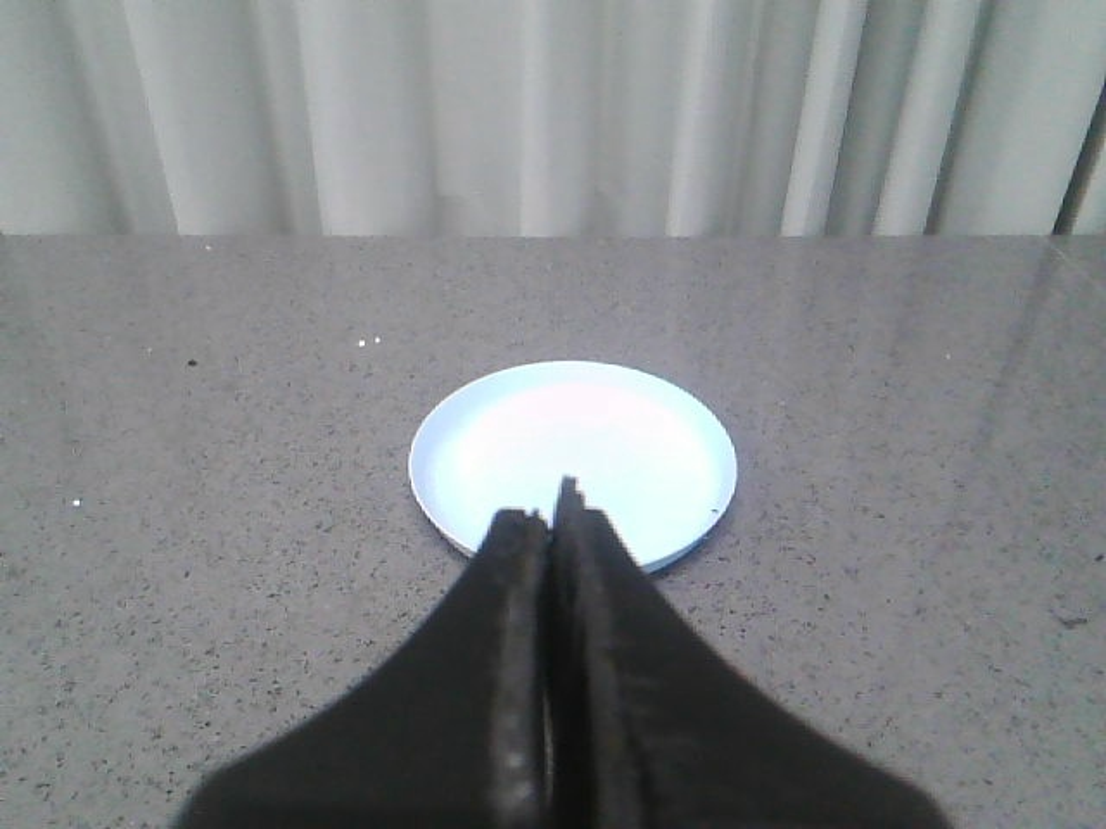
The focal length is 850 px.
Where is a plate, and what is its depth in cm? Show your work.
Location: (571, 456)
Edge pixels: (412, 447), (736, 477)
Size in pixels = √((736 - 412)² + (477 - 447)²) = 325 px
Physical size ≈ 18.4 cm
Depth = focal length · physical size / size in pixels = 850 · 18.4 / 325 = 48.1 cm
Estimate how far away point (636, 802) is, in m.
0.06
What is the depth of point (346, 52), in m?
0.68
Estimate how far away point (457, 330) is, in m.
0.64
